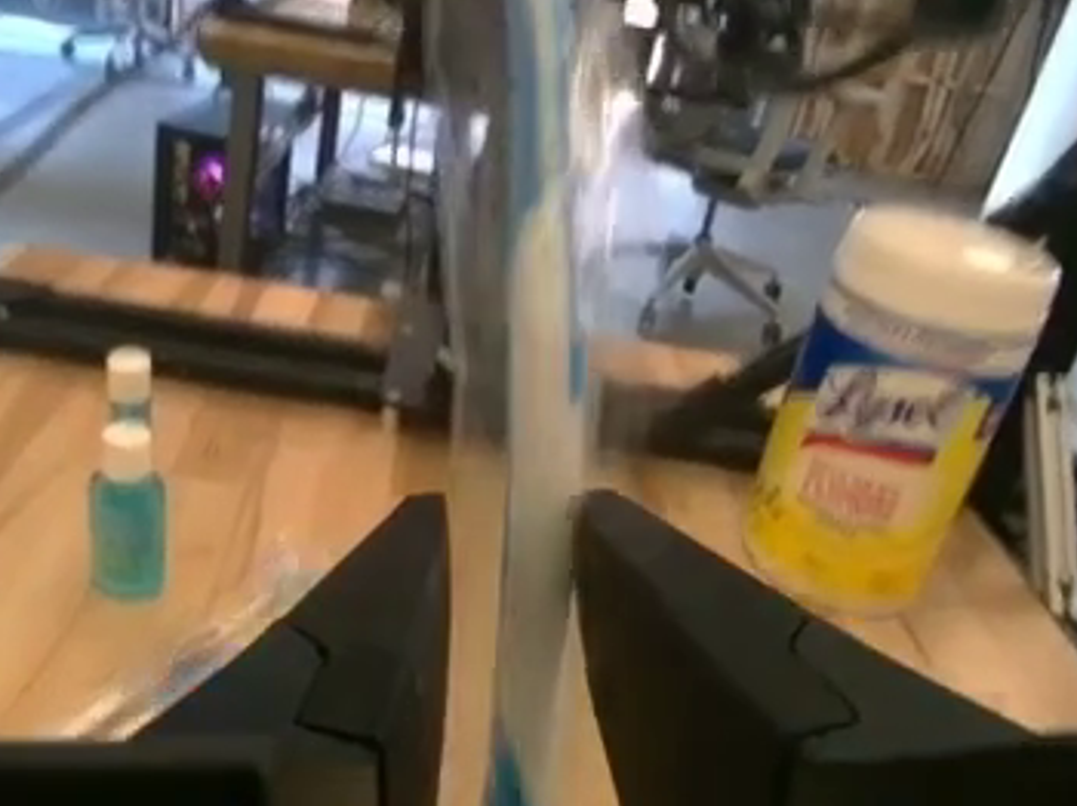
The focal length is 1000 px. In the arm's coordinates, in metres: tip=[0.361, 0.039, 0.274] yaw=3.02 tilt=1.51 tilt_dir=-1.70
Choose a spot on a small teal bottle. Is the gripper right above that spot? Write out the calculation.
Small teal bottle: pixel (124, 499)
Going straight down, the gripper lands at: (520, 518)
Offset right in the image ≈ -0.126 m
Offset up in the image ≈ 0.307 m
Image right, in the arm's axes = (cos(yaw), sin(yaw)) = (cos(3.02), sin(3.02)) = (-0.993, 0.121)
Image up, in the arm's axes = (-sin(yaw), cos(yaw)) = (-0.121, -0.993)
Move = offset right * image right + offset up * image up = -0.126 * (-0.993, 0.121) + 0.307 * (-0.121, -0.993) = (0.088, -0.320) m
Goal = tip + move = (0.361, 0.039) + (0.088, -0.320) = (0.449, -0.281) m
Distance to move = sqrt(0.088^2 + (-0.320)^2) = 0.332 m
Lined up (within 0.02 m)? 0.332 >= 0.02, so no
